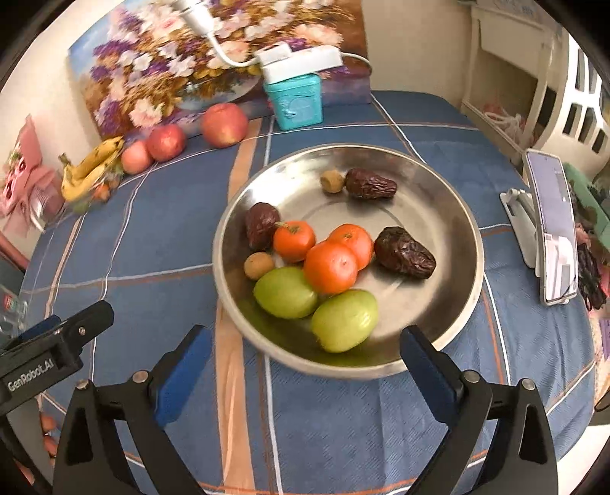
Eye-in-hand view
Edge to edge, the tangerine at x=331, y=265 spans 0.035 meters.
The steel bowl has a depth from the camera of 0.209 meters.
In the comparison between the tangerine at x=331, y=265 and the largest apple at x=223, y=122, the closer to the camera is the tangerine.
